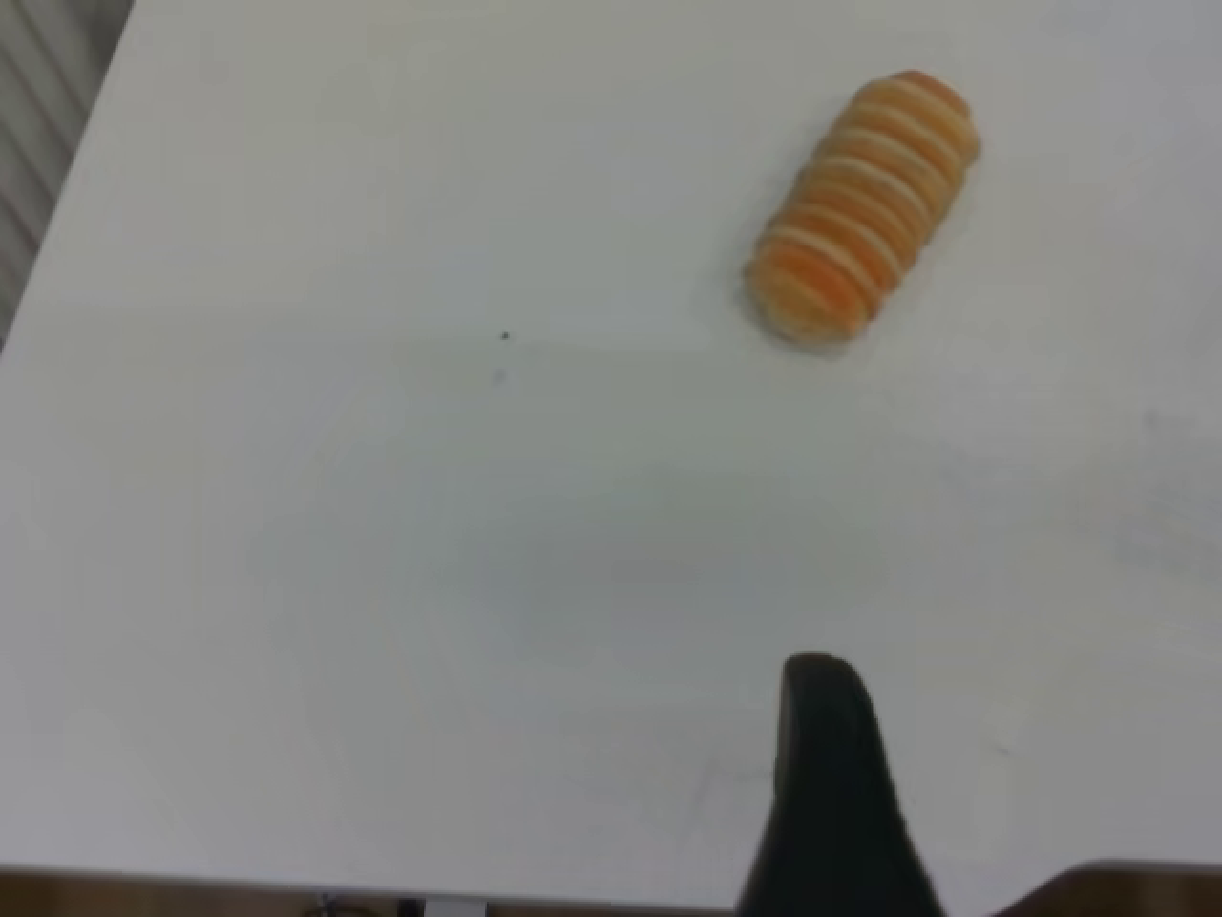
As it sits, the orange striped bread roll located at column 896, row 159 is 1.6 in tall.
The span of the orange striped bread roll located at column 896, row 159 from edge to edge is 2.4 in.
